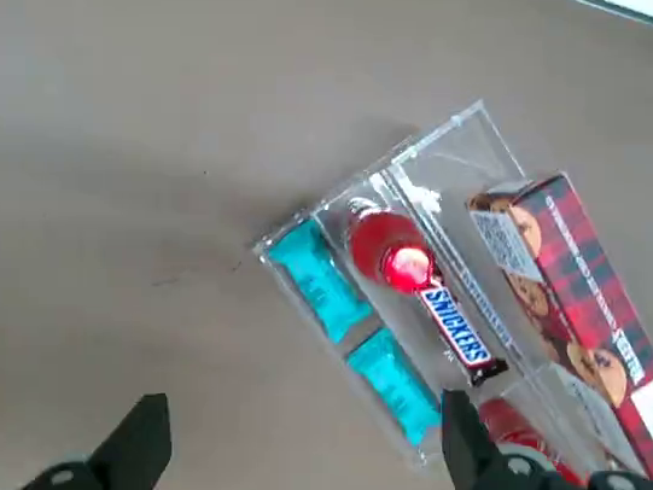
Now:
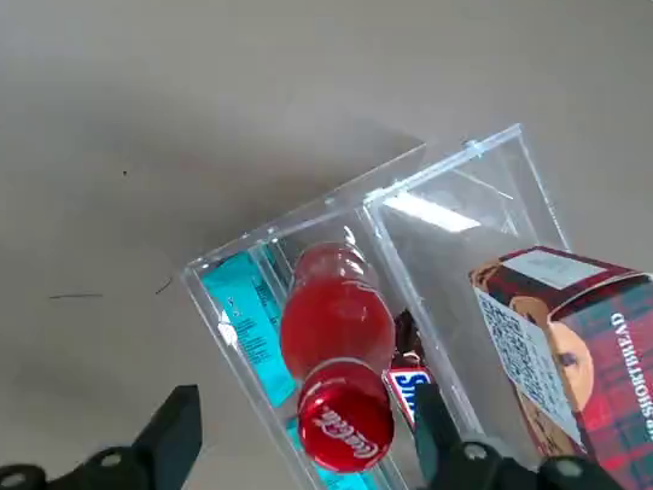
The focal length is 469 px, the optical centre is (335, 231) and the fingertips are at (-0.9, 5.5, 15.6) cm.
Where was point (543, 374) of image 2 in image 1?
[516, 246]
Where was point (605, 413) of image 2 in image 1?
[551, 255]
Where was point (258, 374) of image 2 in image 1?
[322, 316]
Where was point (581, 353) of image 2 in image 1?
[531, 221]
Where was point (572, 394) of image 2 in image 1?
[531, 248]
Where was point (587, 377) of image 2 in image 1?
[537, 236]
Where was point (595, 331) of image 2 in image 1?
[538, 210]
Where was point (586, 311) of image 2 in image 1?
[530, 199]
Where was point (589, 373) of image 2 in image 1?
[538, 233]
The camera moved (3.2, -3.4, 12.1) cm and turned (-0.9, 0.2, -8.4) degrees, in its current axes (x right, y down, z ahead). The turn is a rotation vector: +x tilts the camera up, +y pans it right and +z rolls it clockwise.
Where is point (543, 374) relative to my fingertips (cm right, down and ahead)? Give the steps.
In image 1: (516, 246)
Lens distortion: small
With the camera's turn undone = (516, 246) rotated by (0.9, -0.2, 8.4) degrees = (510, 265)
Parallax in y = 265 - 374 = -109 px
Pixels from centre = 265 - 231 = 34 px
Depth = (focal length * move down - pixels from centre * move ahead) / parallax = (469 * (-3.4) - 34 * 12.1) / (-109) = (-1594.6 - 411.4) / (-109) = -2006 / (-109) = 18.4 cm
Right of the camera = (x - centre x) * depth / focal length = (543 - 335) * 18.4 / 469 = 8.2 cm
Down from the camera = (y - centre y) * depth / focal length = (374 - 231) * 18.4 / 469 = 5.6 cm
Offset = (right, down, depth) - fingertips = (8.2, 5.6, 18.4) - (-0.9, 5.5, 15.6) = (9.1, 0.1, 2.8) cm
Between the fingers? no
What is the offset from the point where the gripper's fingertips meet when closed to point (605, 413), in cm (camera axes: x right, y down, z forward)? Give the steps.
In image 1: (551, 255)
Lens distortion: small
With the camera's turn undone = (551, 255) rotated by (0.9, -0.2, 8.4) degrees = (544, 279)
Parallax in y = 279 - 413 = -134 px
Pixels from centre = 279 - 231 = 48 px
Depth = (focal length * move down - pixels from centre * move ahead) / parallax = (469 * (-3.4) - 48 * 12.1) / (-134) = (-1594.6 - 580.8) / (-134) = -2175.4 / (-134) = 16.2 cm
Right of the camera = (x - centre x) * depth / focal length = (605 - 335) * 16.2 / 469 = 9.3 cm
Down from the camera = (y - centre y) * depth / focal length = (413 - 231) * 16.2 / 469 = 6.3 cm
Offset = (right, down, depth) - fingertips = (9.3, 6.3, 16.2) - (-0.9, 5.5, 15.6) = (10.2, 0.8, 0.6) cm
Between the fingers? no
